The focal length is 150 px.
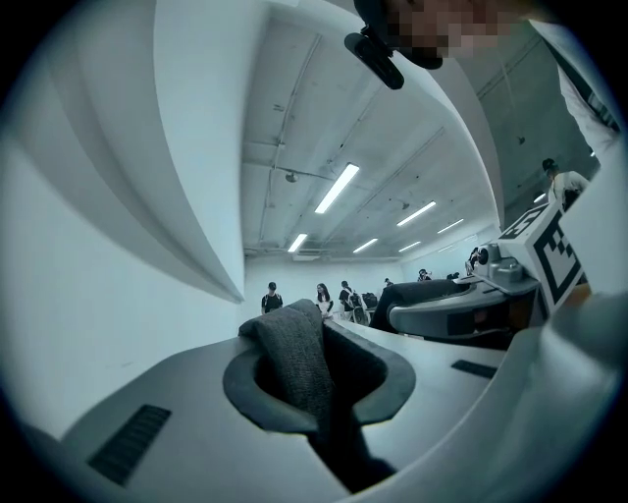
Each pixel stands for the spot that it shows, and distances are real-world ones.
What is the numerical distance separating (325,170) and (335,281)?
462.6cm

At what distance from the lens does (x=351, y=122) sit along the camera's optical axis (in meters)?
1.775

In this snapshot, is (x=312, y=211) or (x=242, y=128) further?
(x=312, y=211)

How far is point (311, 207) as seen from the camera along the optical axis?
11.775 feet

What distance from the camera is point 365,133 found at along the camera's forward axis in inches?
78.30

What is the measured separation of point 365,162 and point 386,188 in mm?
1142

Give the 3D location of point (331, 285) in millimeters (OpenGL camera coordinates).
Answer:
(720, -1467, -6116)

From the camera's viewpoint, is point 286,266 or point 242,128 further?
point 286,266

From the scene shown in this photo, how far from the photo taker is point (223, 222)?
37.05 inches

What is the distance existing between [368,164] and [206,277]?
3.212 metres

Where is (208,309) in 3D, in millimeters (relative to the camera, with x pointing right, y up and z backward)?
(-884, -499, -1046)

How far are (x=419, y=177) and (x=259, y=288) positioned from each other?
6251 mm

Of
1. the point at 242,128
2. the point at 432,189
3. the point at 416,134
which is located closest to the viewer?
the point at 242,128

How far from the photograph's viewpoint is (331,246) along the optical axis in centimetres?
620.4

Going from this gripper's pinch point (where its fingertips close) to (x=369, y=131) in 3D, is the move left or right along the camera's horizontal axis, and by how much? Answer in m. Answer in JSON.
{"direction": "right", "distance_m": 0.896}

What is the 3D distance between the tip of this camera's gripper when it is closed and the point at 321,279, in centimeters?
611.3

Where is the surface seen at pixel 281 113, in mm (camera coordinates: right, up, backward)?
(-389, 1623, -1367)

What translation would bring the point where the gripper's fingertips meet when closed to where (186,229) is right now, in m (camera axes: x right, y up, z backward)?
(-0.500, 0.135, -0.361)

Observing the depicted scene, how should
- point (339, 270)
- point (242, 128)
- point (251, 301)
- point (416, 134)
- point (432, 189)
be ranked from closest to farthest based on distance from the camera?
point (242, 128), point (416, 134), point (432, 189), point (251, 301), point (339, 270)

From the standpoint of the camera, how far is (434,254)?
236.42 inches

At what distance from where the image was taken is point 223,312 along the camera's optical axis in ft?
5.496

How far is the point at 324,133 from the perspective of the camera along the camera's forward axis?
1.900 metres

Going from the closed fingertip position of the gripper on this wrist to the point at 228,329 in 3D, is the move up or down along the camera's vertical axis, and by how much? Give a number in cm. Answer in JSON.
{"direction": "down", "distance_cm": 113.6}

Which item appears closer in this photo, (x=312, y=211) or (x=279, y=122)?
(x=279, y=122)

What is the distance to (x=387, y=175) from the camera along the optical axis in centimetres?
299.6

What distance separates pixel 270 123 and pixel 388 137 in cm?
197.9

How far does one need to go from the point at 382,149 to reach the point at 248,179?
2471 mm
